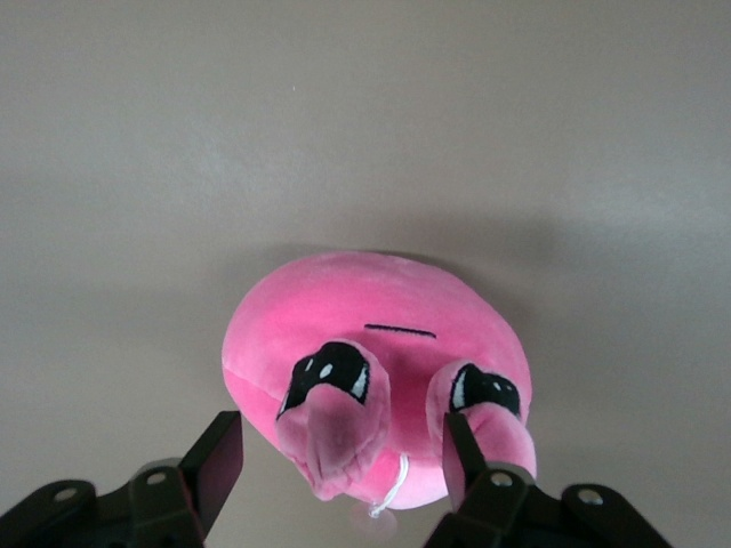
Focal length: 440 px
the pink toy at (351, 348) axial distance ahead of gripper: 1 in.
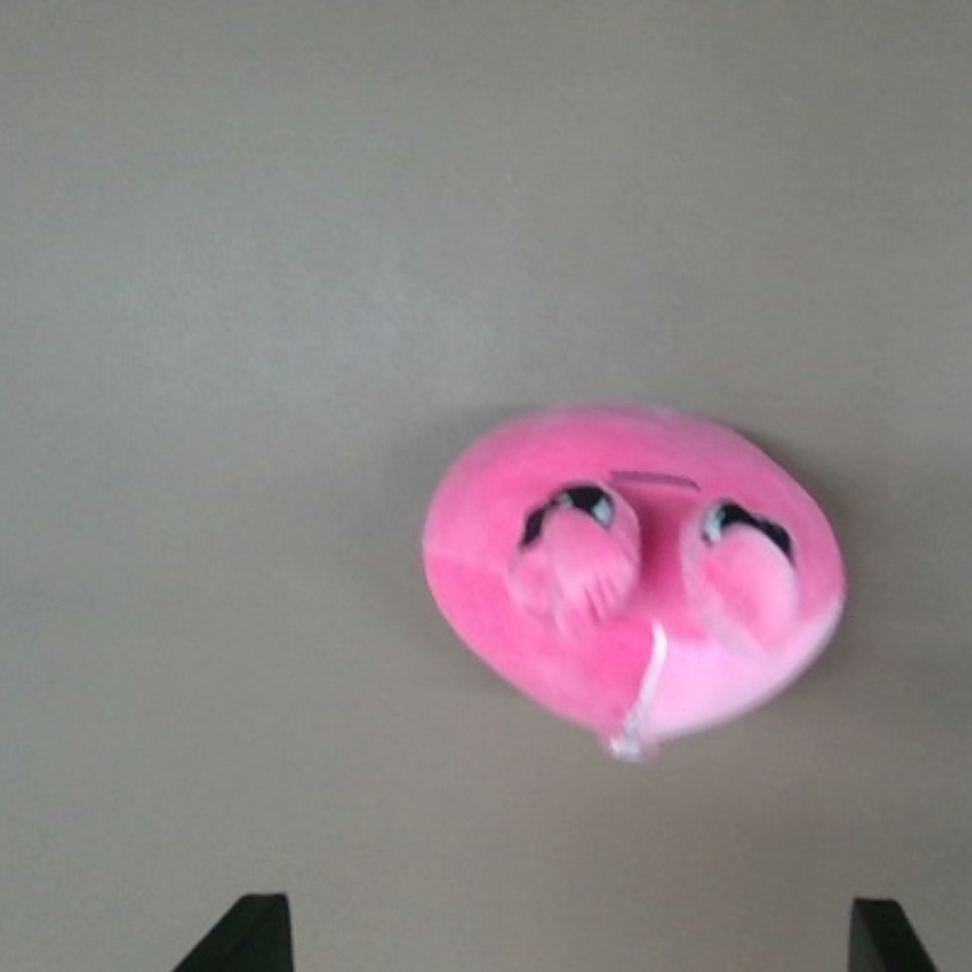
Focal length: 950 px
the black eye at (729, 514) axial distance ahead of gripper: 7 in.
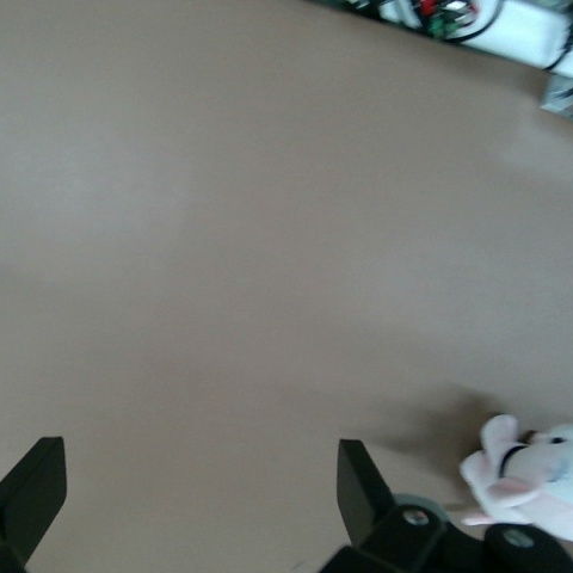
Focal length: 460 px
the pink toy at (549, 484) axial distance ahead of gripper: 10 in.
